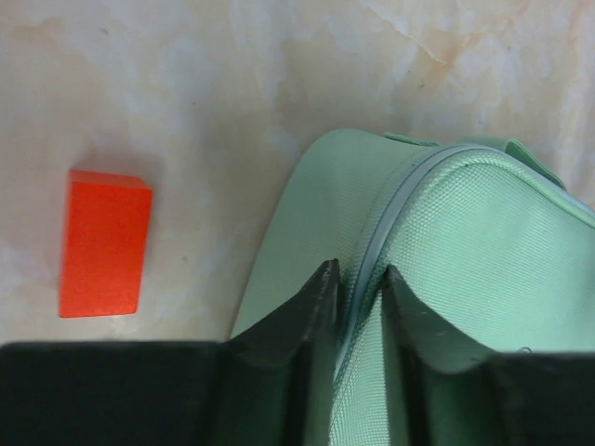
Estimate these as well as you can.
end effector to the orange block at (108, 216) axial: 0.5 in
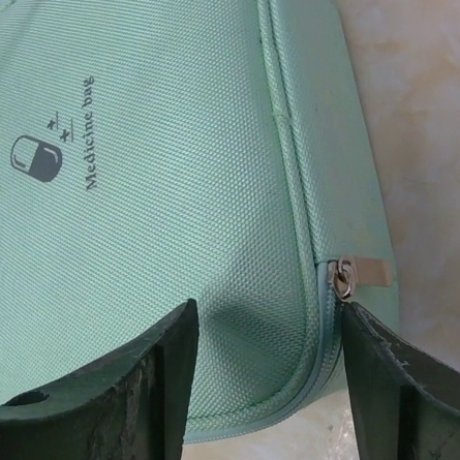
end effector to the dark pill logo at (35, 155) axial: 3.3 in
